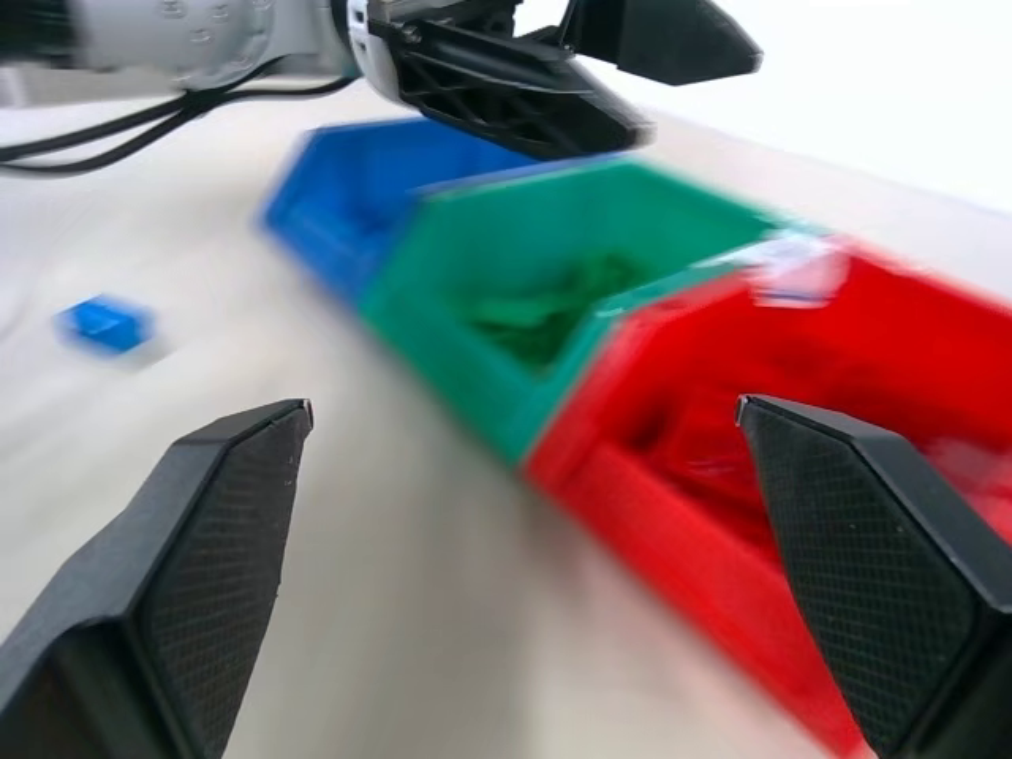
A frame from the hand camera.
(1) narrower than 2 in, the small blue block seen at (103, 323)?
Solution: yes
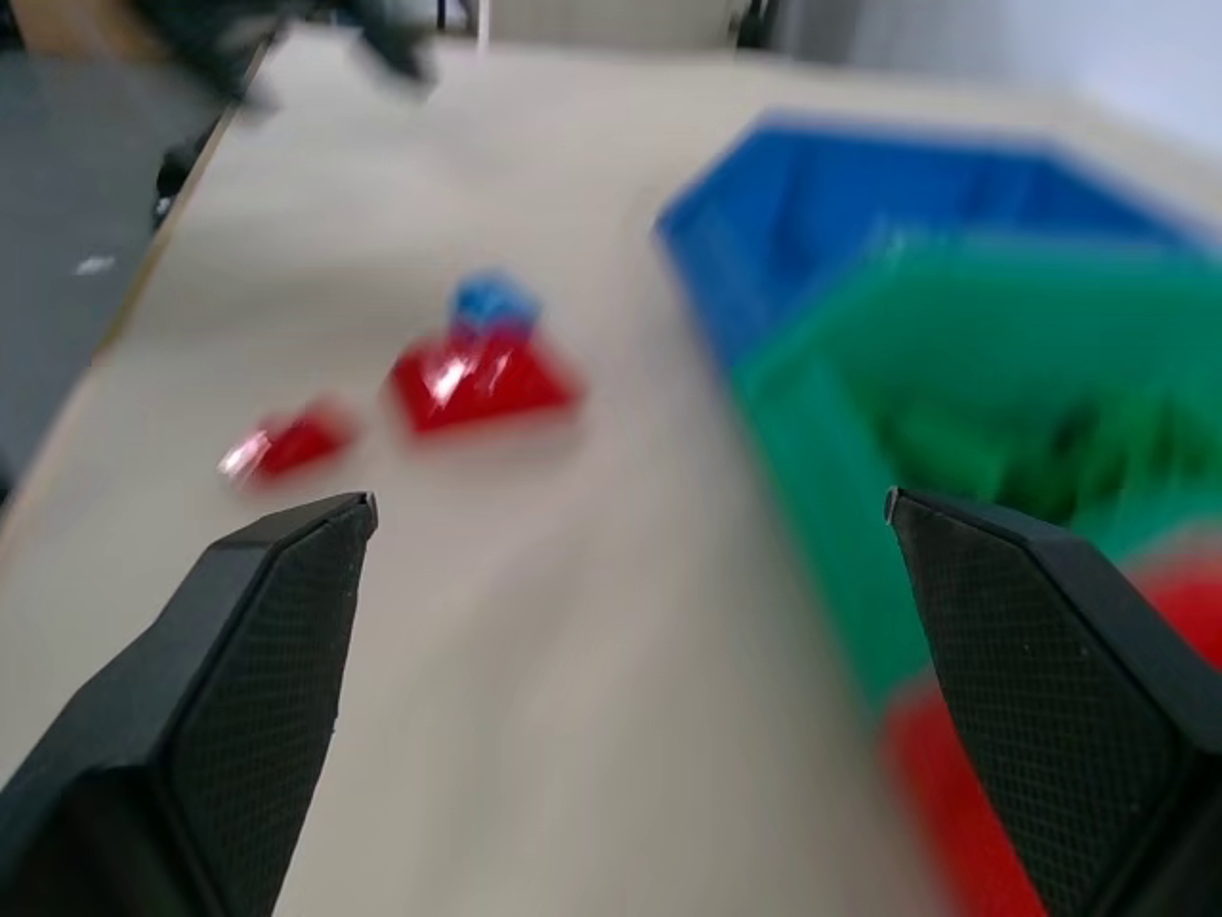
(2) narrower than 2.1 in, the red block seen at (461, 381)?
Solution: yes
